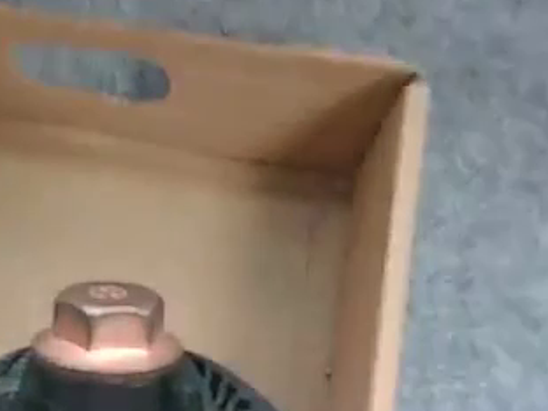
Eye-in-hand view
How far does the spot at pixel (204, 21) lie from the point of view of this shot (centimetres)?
Around 27.9 centimetres.
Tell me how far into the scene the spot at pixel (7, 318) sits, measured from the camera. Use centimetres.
Roughly 24.2 centimetres from the viewpoint.
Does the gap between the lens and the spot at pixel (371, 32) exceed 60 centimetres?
No
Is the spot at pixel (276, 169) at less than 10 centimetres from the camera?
No
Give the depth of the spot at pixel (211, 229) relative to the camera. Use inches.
Around 10.0 inches.
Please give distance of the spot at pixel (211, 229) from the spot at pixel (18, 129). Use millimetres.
Straight line: 74 millimetres.
